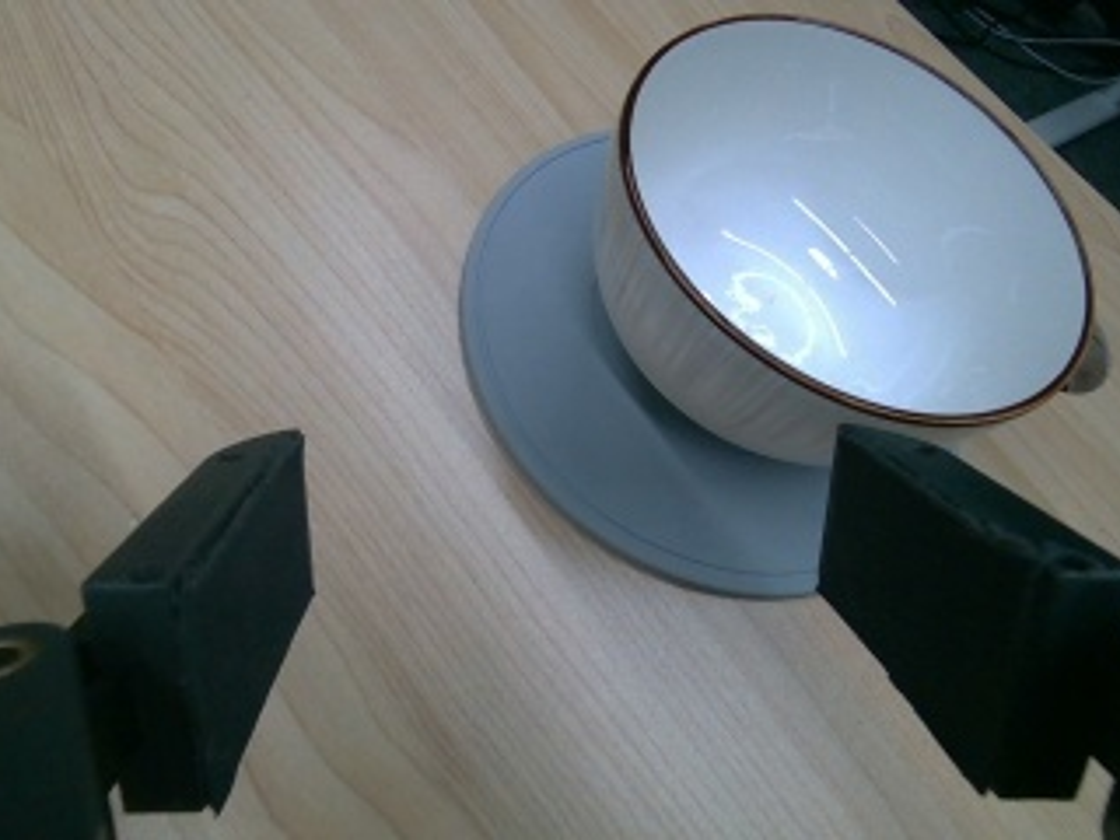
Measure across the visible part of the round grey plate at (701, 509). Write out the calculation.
Real span ~ 13.6 cm
Edge pixels: (494, 200), (755, 594)
Span in the image = sqrt((755 - 494)**2 + (594 - 200)**2) = 473 px
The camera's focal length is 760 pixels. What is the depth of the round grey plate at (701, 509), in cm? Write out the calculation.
Depth = focal length * real span / span in the image = 760 * 13.6 / 473 = 21.9 cm
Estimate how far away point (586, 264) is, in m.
0.229
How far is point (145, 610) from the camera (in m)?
0.063
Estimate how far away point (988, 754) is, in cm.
7.0
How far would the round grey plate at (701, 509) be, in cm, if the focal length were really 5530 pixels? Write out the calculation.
Depth = focal length * real span / span in the image = 5530 * 13.6 / 473 = 159.0 cm
